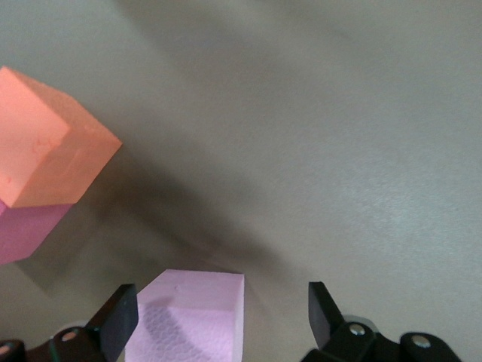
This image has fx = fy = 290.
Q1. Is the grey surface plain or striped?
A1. Plain

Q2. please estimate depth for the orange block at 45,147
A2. 168 mm

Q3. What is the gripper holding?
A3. Nothing

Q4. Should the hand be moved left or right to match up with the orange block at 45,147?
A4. left

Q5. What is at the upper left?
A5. An orange block

